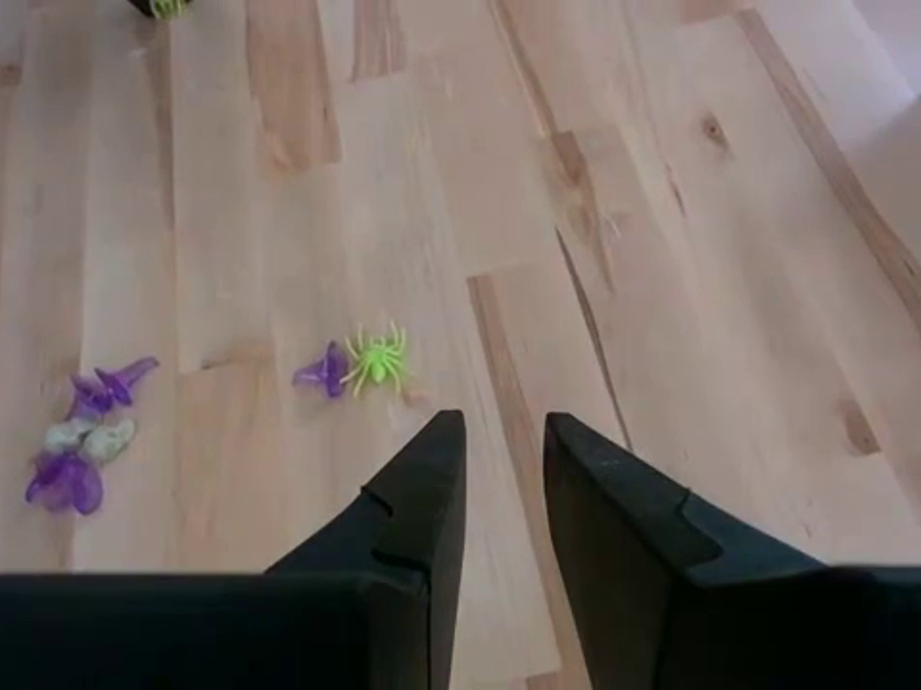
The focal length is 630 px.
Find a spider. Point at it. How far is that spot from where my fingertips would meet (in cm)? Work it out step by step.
Where the fingertips would meet: pixel (518, 446), depth ~ 10.9 cm
Spider: pixel (378, 353), depth ~ 26.0 cm
Ahead = object depth - fingertip depth = 26.0 - 10.9 = 15.1 cm
Right of the fingertips ~ -4.4 cm
Down from the fingertips ~ -1.3 cm
Distance = sqrt(ahead**2 + right**2 + down**2) = sqrt(15.1**2 + (-4.4)**2 + (-1.3)**2) = 15.8 cm
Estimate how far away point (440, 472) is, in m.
0.080
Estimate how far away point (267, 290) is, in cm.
28.0
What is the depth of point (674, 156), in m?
0.282
